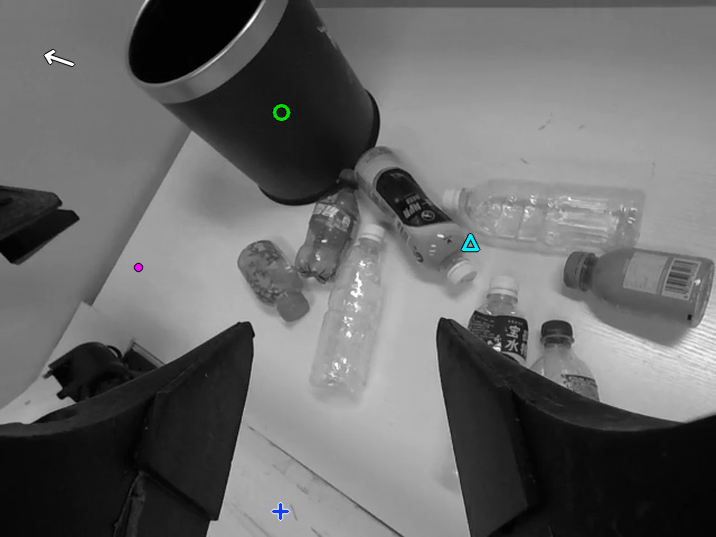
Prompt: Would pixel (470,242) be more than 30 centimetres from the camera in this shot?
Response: Yes.

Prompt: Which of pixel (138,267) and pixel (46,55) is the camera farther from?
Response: pixel (138,267)

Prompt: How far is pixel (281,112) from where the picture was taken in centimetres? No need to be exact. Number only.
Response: 52

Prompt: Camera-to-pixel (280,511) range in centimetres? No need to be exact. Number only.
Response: 52

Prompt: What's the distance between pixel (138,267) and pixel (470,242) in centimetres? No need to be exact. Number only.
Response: 59

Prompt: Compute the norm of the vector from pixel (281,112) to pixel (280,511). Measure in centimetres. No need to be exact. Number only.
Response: 47

